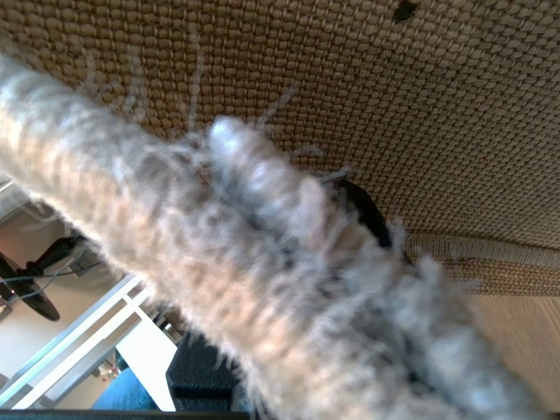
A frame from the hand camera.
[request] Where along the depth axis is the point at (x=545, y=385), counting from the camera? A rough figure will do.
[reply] 21 in
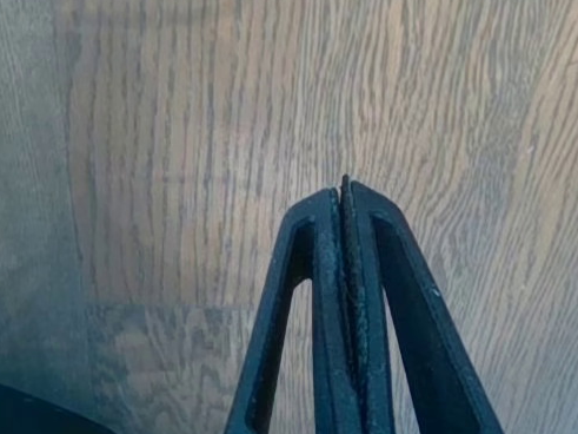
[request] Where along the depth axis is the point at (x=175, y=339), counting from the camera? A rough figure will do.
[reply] 20 in
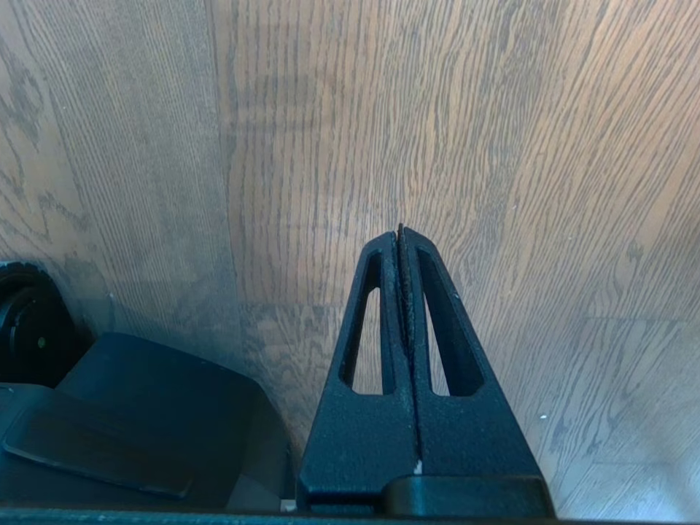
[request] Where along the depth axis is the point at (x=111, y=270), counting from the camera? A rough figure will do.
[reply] 19 in
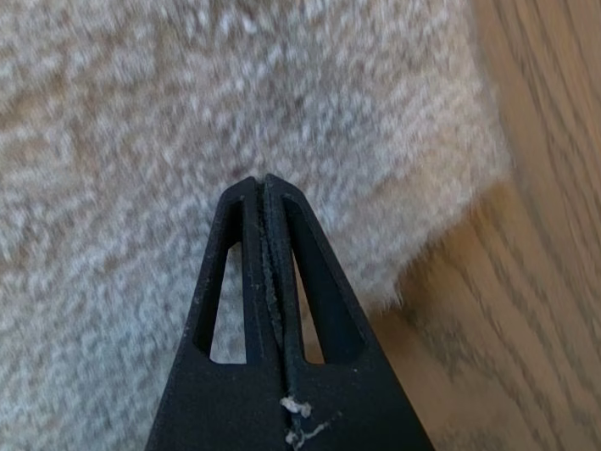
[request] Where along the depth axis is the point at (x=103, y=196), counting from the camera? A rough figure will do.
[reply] 4 in
